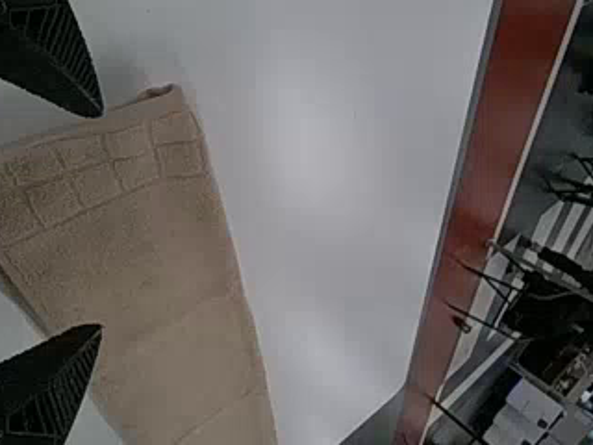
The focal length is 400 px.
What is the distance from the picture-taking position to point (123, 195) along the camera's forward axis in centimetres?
28.5

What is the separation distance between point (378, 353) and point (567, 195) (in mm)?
4000

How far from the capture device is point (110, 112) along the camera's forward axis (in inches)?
9.81

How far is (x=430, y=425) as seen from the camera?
562.8 centimetres

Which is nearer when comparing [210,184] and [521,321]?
[210,184]

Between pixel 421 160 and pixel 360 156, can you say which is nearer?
pixel 360 156

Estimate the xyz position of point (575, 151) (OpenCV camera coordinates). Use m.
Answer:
(2.413, -0.622, 3.670)

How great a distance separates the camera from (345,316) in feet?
2.017

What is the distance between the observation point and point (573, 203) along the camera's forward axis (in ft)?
14.406

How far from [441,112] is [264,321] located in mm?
337

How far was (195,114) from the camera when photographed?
0.957 ft

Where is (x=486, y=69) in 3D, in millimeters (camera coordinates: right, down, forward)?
(969, -787, 2132)

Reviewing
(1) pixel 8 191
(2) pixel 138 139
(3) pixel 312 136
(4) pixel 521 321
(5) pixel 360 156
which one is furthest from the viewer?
(4) pixel 521 321

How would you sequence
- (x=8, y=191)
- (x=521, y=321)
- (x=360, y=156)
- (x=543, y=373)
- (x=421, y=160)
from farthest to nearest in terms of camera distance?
(x=543, y=373)
(x=521, y=321)
(x=421, y=160)
(x=360, y=156)
(x=8, y=191)

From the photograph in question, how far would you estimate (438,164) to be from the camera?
57.0 centimetres

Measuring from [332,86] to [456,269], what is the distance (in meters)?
3.201

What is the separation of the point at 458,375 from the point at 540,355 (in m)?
3.080

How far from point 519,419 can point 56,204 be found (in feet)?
28.295

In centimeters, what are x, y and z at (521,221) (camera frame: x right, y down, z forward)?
(196.3, -0.9, 367.5)

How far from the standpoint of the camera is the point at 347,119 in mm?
403

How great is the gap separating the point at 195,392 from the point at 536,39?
2645mm

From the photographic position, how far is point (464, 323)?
4.110m
